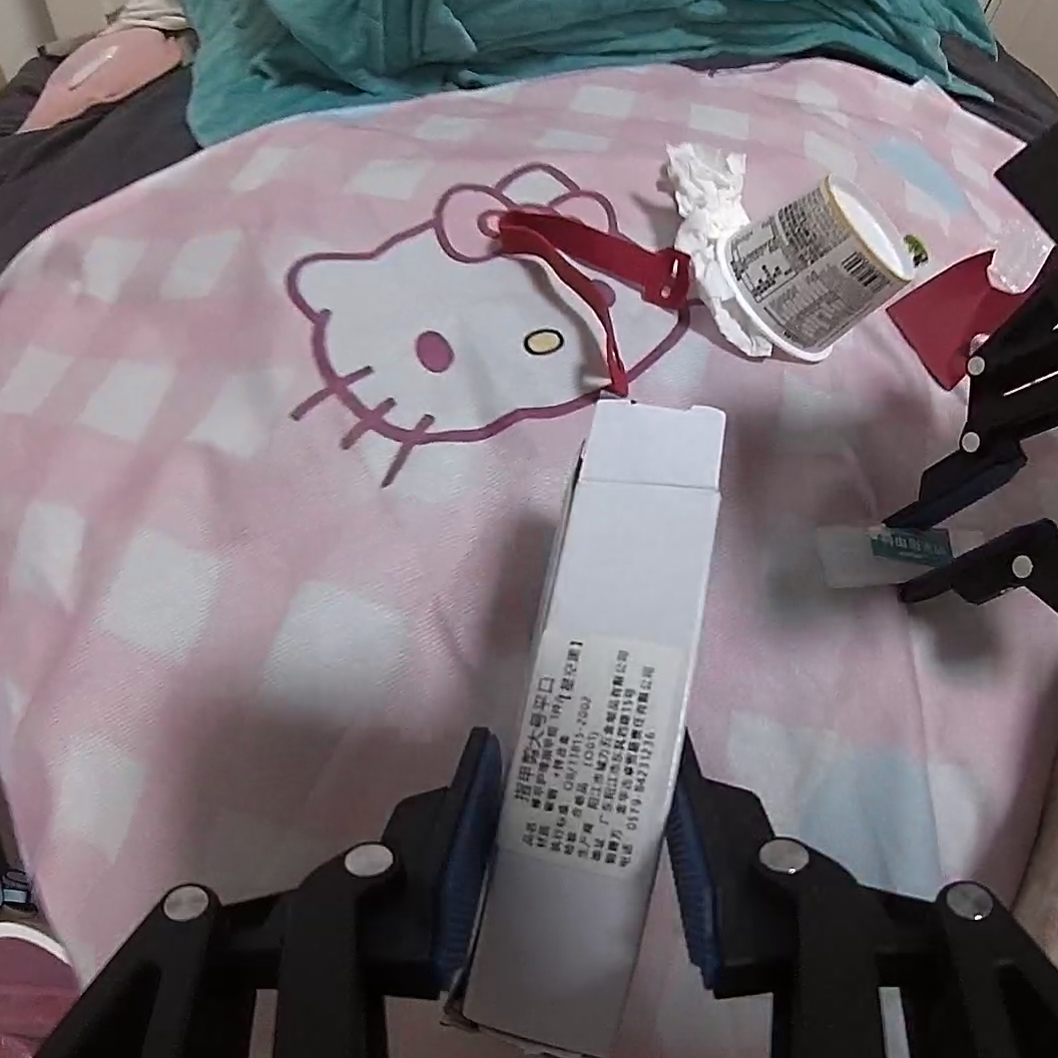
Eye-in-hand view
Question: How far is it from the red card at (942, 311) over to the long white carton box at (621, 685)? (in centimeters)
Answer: around 28.3 centimeters

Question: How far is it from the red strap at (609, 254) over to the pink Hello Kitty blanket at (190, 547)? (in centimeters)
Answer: around 19.2 centimeters

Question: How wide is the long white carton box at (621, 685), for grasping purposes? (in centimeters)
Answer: around 2.8 centimeters

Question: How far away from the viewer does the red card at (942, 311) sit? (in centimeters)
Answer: around 25.4 centimeters

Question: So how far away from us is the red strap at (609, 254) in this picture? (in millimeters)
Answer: around 223 millimeters

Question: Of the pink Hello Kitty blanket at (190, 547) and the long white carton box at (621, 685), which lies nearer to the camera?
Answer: the long white carton box

